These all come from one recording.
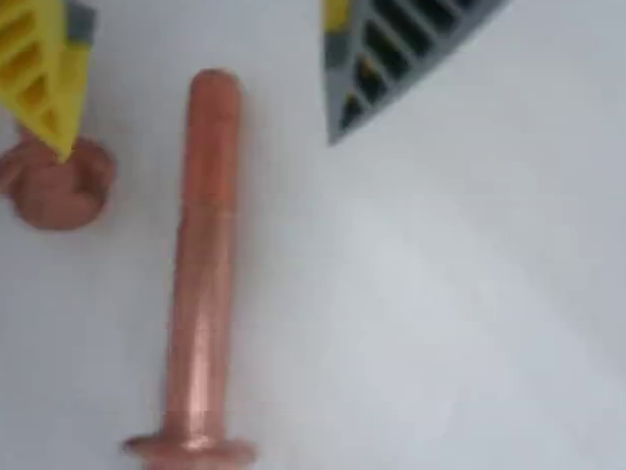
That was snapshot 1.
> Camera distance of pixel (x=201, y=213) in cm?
13.5 cm
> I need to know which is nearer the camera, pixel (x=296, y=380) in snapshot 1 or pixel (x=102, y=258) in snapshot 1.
pixel (x=102, y=258) in snapshot 1
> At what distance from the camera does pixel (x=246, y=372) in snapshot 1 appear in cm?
17.2 cm
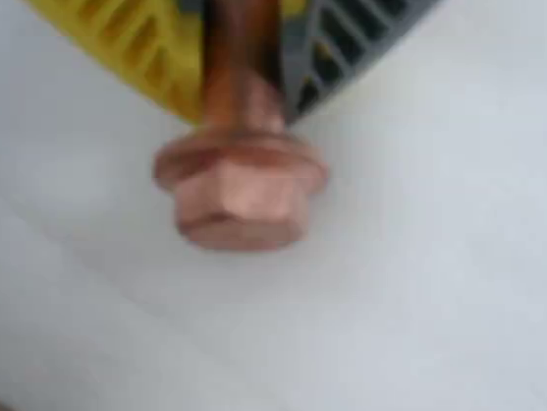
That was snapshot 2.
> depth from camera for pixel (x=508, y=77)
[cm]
12.7 cm
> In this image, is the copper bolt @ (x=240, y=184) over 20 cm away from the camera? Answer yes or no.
no
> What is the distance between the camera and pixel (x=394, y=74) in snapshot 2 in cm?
12.1 cm
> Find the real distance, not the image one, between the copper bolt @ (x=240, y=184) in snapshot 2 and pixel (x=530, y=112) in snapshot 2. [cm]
9.1 cm
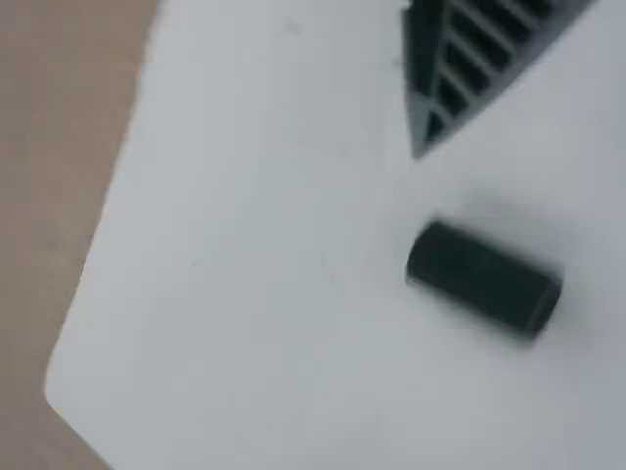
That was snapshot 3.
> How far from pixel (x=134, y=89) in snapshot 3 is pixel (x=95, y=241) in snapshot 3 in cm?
7.8 cm
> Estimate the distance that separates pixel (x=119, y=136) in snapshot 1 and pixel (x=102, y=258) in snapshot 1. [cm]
4.1 cm
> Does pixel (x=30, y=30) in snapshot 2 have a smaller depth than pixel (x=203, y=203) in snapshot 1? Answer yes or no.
yes
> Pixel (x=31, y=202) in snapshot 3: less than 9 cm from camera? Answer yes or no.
no
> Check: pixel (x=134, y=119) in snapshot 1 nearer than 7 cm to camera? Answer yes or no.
no
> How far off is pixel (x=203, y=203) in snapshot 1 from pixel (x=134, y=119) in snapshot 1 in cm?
4.1 cm
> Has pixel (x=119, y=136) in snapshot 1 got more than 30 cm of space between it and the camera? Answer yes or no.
no
